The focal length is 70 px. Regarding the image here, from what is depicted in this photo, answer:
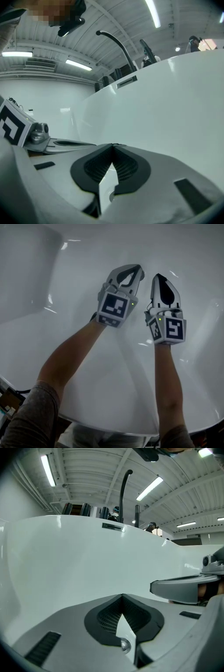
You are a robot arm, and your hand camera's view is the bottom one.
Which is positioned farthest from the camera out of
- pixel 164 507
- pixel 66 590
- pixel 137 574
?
pixel 164 507

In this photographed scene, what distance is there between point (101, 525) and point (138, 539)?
0.623 ft

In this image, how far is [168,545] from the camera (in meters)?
0.369

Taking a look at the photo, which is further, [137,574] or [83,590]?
[137,574]

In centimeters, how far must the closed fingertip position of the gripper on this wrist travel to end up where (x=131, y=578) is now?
20.1

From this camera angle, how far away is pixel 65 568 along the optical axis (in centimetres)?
23.4

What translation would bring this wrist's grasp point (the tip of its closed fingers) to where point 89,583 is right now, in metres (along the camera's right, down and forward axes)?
(-0.117, 0.038, 0.146)

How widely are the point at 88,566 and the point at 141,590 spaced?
0.935 ft

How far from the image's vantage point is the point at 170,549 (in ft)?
1.233

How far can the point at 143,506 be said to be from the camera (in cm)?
231.0

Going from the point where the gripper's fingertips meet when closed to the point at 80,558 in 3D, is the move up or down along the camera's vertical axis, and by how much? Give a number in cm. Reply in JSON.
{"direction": "up", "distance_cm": 6.0}

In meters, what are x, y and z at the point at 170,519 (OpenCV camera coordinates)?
(3.236, -2.352, 2.456)

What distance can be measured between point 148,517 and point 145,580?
415.8 centimetres

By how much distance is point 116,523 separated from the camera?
281 mm

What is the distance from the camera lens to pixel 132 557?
29.7 centimetres

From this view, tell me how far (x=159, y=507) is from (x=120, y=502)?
10.956 ft

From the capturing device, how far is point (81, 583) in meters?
0.246

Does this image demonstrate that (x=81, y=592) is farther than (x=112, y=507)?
No

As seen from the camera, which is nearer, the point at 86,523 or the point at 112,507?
the point at 86,523

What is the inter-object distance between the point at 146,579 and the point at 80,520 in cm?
42.6

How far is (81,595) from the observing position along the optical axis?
24.5 cm

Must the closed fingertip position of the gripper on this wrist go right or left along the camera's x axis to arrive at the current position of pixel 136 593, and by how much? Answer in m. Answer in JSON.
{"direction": "right", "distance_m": 0.094}

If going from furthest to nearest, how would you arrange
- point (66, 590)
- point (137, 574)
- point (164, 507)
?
point (164, 507)
point (137, 574)
point (66, 590)

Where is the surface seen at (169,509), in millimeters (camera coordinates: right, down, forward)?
(2508, -2372, 1853)

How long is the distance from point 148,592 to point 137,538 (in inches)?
12.13

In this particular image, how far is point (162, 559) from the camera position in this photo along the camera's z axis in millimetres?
346

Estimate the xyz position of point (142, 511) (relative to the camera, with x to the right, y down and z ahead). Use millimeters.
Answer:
(1465, -2472, 2665)
